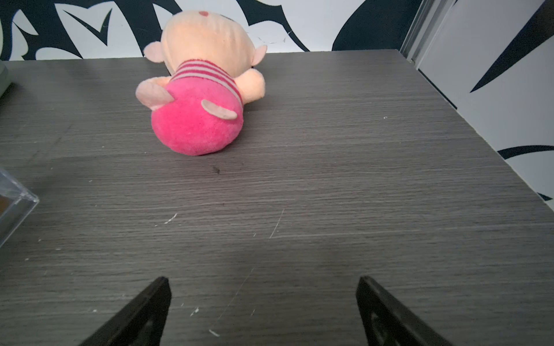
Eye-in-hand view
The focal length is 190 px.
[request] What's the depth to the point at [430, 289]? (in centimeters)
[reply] 13.5
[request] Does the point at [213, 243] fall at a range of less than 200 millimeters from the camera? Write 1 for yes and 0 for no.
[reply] 1
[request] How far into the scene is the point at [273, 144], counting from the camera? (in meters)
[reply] 0.223
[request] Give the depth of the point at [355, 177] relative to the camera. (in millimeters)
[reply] 194
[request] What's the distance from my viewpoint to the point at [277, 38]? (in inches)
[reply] 15.3
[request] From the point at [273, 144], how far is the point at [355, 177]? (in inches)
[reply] 3.7
